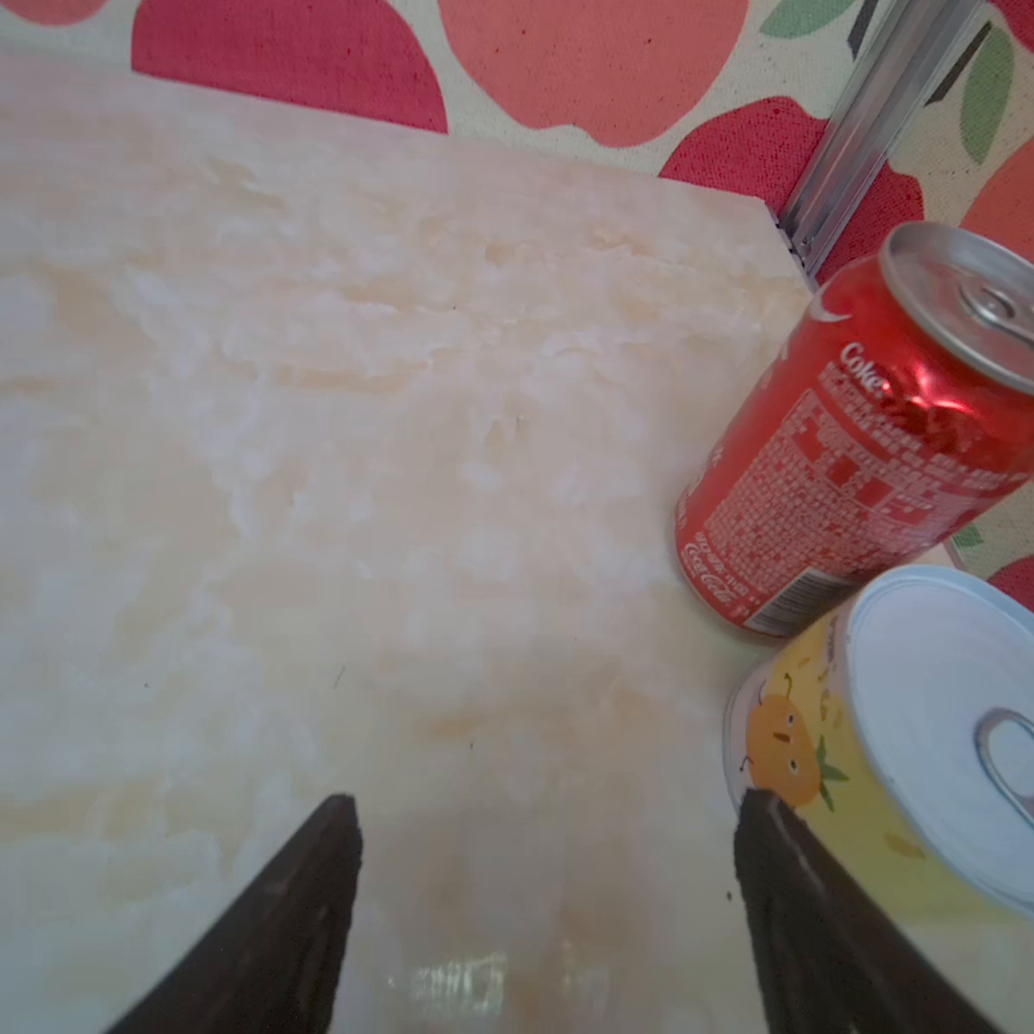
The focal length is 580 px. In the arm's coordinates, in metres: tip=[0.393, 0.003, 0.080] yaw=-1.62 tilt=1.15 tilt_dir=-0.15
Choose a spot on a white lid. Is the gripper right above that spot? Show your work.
White lid: at (965, 761)
Spot straight below the gripper: (483, 887)
Gap right in the image ≈ 0.102 m
Gap up in the image ≈ 0.021 m
Image right, in the arm's axes = (cos(yaw), sin(yaw)) = (cos(-1.62), sin(-1.62)) = (-0.049, -0.999)
Image up, in the arm's axes = (-sin(yaw), cos(yaw)) = (0.999, -0.049)
Move = gap right * image right + gap up * image up = 0.102 * (-0.049, -0.999) + 0.021 * (0.999, -0.049) = (0.016, -0.103) m
New position = tip + move = (0.393, 0.003) + (0.016, -0.103) = (0.409, -0.100) m
Distance to move = sqrt(0.016^2 + (-0.103)^2) = 0.104 m
Lined up (within 0.02 m)? 0.104 >= 0.02, so no
